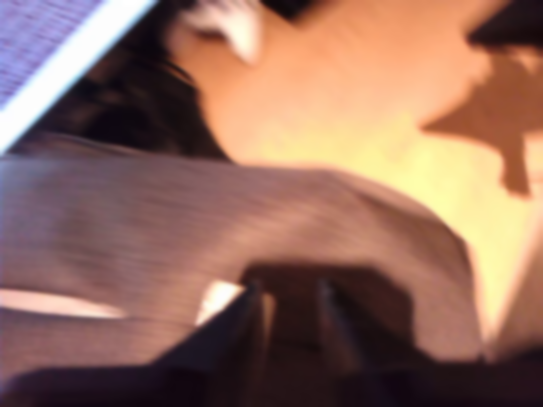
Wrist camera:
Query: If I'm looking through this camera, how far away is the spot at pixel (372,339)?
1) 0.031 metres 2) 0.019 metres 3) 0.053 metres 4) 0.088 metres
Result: 4
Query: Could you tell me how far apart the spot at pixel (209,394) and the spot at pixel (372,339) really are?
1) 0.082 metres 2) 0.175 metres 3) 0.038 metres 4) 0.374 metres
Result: 3
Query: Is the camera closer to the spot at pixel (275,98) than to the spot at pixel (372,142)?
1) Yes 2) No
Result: 2
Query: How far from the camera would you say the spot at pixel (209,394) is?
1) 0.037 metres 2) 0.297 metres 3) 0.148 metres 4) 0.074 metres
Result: 4
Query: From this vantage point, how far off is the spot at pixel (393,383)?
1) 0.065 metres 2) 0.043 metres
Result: 1
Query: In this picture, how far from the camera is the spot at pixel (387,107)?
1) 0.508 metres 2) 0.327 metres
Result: 1
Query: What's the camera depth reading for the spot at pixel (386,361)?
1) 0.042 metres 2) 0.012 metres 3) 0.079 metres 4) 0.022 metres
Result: 3
